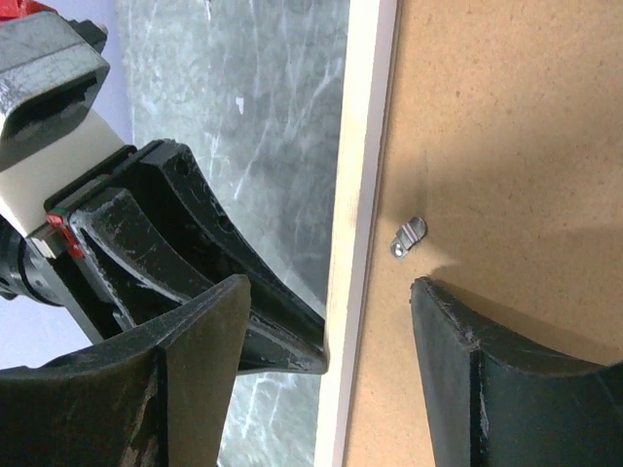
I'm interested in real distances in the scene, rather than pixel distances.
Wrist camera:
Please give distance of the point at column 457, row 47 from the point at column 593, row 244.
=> 0.068 metres
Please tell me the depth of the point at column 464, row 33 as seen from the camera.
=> 0.119 metres
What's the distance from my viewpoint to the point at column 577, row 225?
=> 0.103 metres
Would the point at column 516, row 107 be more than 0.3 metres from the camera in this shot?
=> no
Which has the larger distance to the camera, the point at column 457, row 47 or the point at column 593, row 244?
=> the point at column 457, row 47
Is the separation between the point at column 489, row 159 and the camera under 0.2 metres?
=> yes
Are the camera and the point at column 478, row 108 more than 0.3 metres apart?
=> no
